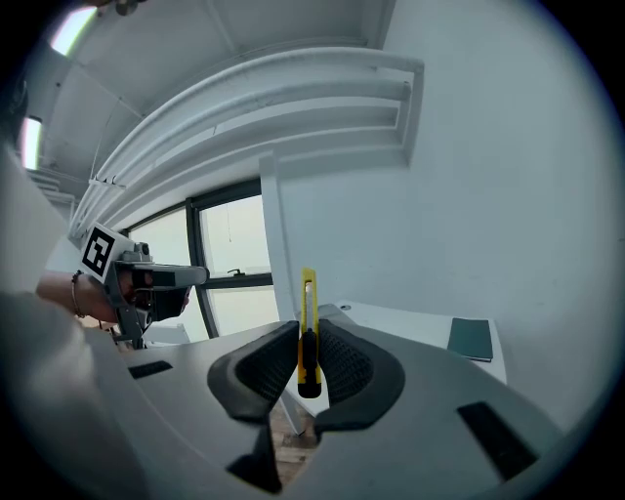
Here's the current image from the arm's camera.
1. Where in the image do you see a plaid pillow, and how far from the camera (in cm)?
This photo doesn't show any plaid pillow.
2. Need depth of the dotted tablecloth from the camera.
I don't see the dotted tablecloth anywhere in the frame.
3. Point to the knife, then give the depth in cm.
(x=308, y=332), 8.7 cm
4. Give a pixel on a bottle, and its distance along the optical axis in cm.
I can't tell, because I don't see any bottle.
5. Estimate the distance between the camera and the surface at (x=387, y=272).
Roughly 90.5 cm
